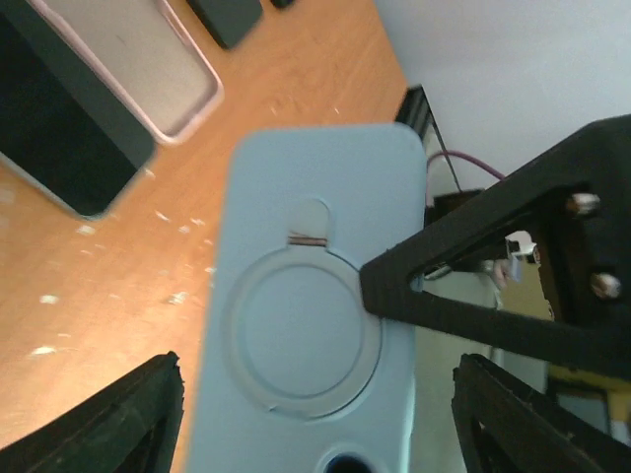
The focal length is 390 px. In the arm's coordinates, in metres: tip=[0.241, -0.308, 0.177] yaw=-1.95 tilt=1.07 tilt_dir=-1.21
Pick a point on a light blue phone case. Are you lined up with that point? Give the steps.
Light blue phone case: at (306, 296)
Where the gripper would land if lowered straight down: (53, 347)
Error right in the picture ≈ 0.021 m
Error up in the picture ≈ 0.022 m
Picture right, in the arm's axes = (cos(yaw), sin(yaw)) = (cos(-1.95), sin(-1.95)) = (-0.370, -0.929)
Picture up, in the arm's axes = (-sin(yaw), cos(yaw)) = (0.929, -0.370)
Move = error right × picture right + error up × picture up = 0.021 × (-0.370, -0.929) + 0.022 × (0.929, -0.370) = (0.013, -0.028) m
New position = tip + move = (0.241, -0.308) + (0.013, -0.028) = (0.254, -0.336) m
Distance to move = √(0.013² + (-0.028)²) = 0.031 m
Lined up (within 0.02 m)? 0.031 ≥ 0.02, so no
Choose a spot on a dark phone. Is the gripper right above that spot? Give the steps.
Dark phone: at (59, 128)
Where the gripper would land if lowered straight down: (53, 347)
Error right in the picture ≈ -0.015 m
Error up in the picture ≈ 0.113 m
Picture right, in the arm's axes = (cos(yaw), sin(yaw)) = (cos(-1.95), sin(-1.95)) = (-0.370, -0.929)
Picture up, in the arm's axes = (-sin(yaw), cos(yaw)) = (0.929, -0.370)
Move = error right × picture right + error up × picture up = -0.015 × (-0.370, -0.929) + 0.113 × (0.929, -0.370) = (0.111, -0.028) m
New position = tip + move = (0.241, -0.308) + (0.111, -0.028) = (0.352, -0.336) m
Distance to move = √(0.111² + (-0.028)²) = 0.114 m
Lined up (within 0.02 m)? 0.114 ≥ 0.02, so no
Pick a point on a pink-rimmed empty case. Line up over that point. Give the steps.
Pink-rimmed empty case: at (128, 59)
Where the gripper would land if lowered straight down: (53, 347)
Error right in the picture ≈ 0.017 m
Error up in the picture ≈ 0.174 m
Picture right, in the arm's axes = (cos(yaw), sin(yaw)) = (cos(-1.95), sin(-1.95)) = (-0.370, -0.929)
Picture up, in the arm's axes = (-sin(yaw), cos(yaw)) = (0.929, -0.370)
Move = error right × picture right + error up × picture up = 0.017 × (-0.370, -0.929) + 0.174 × (0.929, -0.370) = (0.155, -0.080) m
New position = tip + move = (0.241, -0.308) + (0.155, -0.080) = (0.396, -0.388) m
Distance to move = √(0.155² + (-0.080)²) = 0.174 m
Already lined up (within 0.02 m)? 0.174 ≥ 0.02, so no
